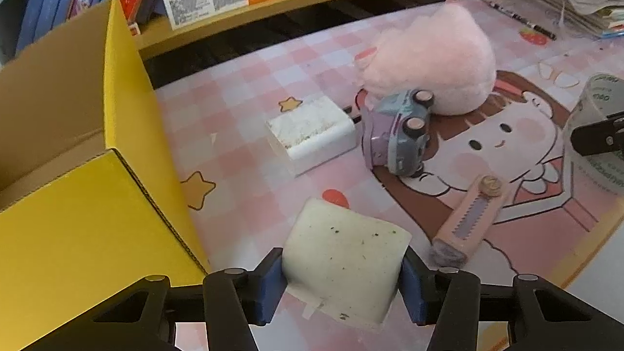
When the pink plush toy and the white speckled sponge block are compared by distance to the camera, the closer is the white speckled sponge block.
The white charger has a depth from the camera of twenty-three centimetres.
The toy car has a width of four centimetres.
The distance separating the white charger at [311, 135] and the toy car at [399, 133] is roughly six centimetres.
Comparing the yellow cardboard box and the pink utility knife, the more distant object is the pink utility knife.
